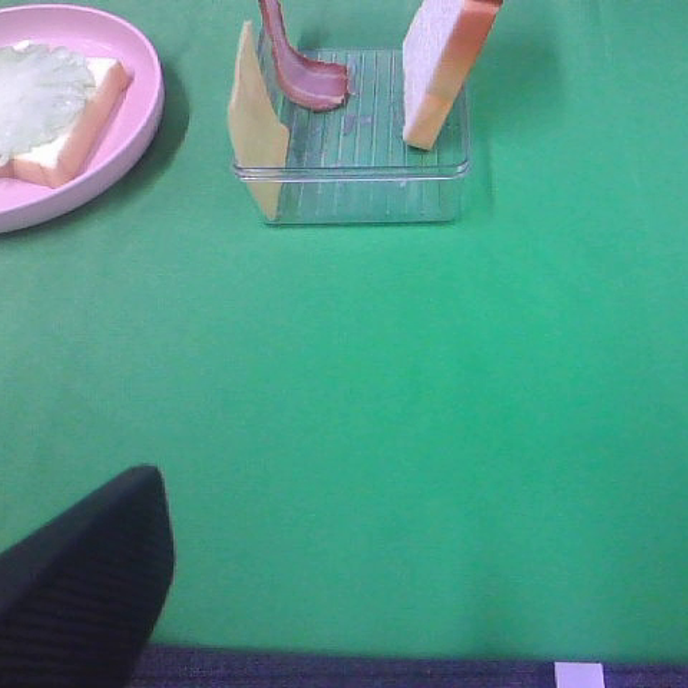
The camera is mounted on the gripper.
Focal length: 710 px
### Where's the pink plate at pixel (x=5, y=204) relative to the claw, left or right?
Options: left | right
left

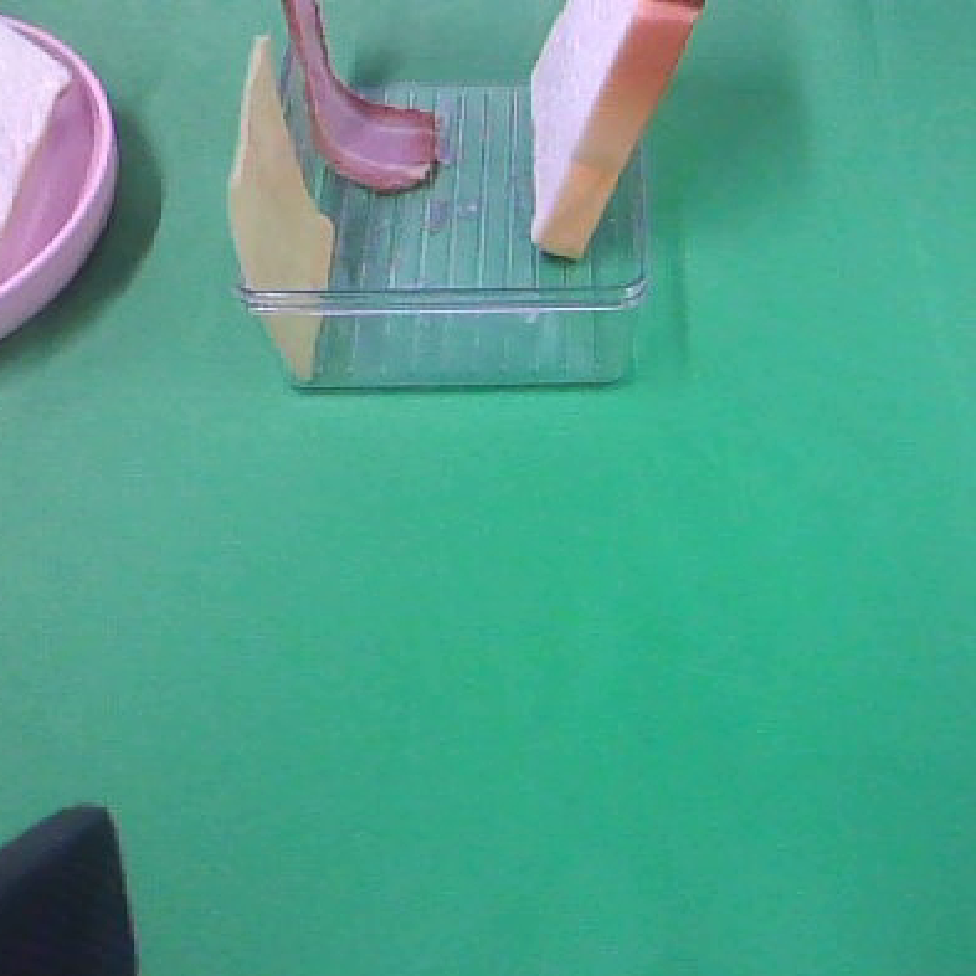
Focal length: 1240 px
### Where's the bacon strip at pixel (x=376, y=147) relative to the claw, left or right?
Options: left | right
left

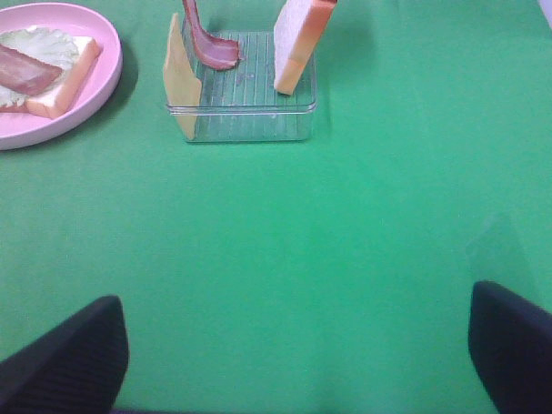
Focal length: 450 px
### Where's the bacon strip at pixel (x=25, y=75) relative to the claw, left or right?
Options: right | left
left

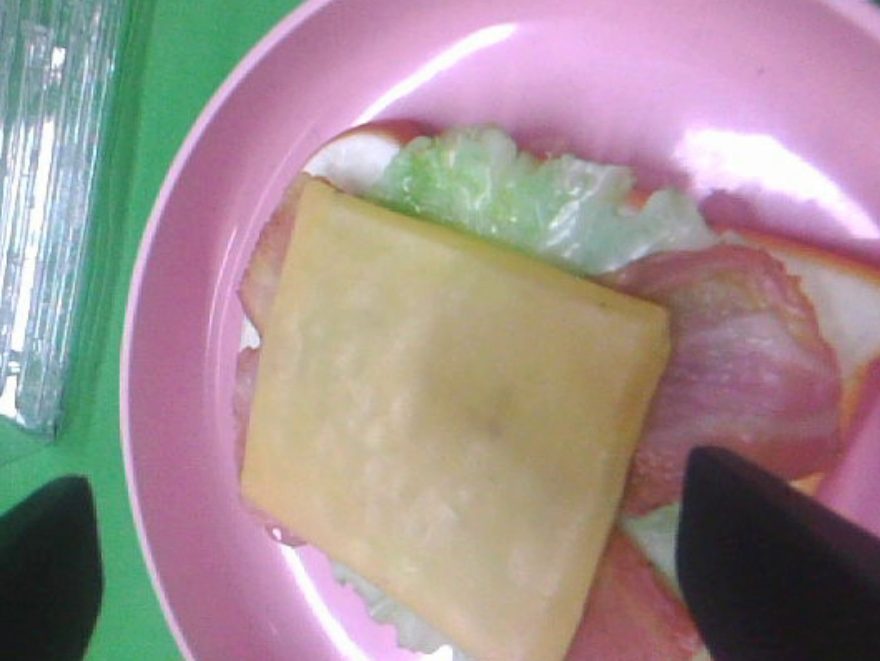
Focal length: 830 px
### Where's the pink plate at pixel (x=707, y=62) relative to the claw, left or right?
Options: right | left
right

